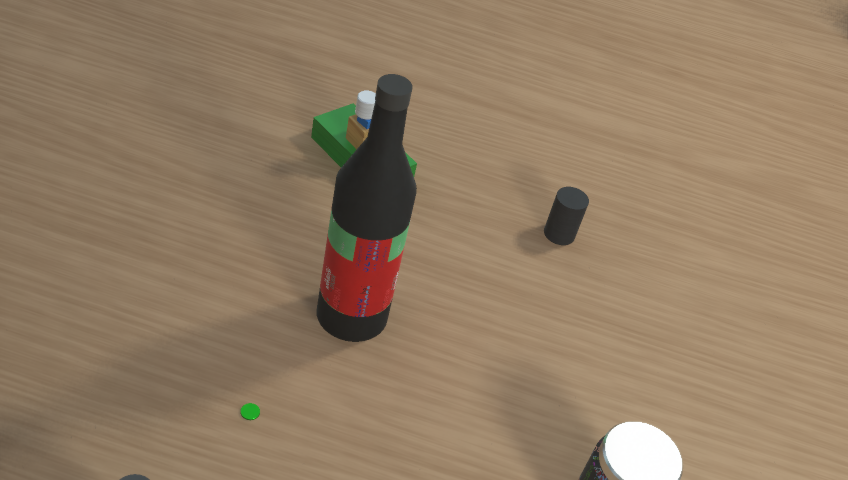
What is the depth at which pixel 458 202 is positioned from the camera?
1215 millimetres

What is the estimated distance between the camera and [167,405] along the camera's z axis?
3.097 feet

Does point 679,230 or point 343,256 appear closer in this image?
point 343,256

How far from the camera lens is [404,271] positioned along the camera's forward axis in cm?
111.9

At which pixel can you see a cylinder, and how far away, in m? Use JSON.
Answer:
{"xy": [365, 104], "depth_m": 1.156}

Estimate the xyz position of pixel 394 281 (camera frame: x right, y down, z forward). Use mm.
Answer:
(-29, 41, 1002)

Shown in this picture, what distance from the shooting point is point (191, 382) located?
96.7 centimetres

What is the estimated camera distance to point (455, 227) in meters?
1.183

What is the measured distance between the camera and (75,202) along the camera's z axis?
3.631ft

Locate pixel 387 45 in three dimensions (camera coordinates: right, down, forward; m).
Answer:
(-0.052, -0.276, 1.423)

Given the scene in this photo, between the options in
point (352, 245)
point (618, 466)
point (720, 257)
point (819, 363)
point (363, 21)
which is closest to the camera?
point (618, 466)

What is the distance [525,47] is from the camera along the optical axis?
148.1 centimetres

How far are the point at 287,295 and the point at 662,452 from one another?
420 millimetres

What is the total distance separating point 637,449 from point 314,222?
463 millimetres

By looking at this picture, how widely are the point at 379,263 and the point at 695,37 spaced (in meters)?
0.857

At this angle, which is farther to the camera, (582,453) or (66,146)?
(66,146)

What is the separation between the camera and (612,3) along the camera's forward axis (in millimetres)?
1616
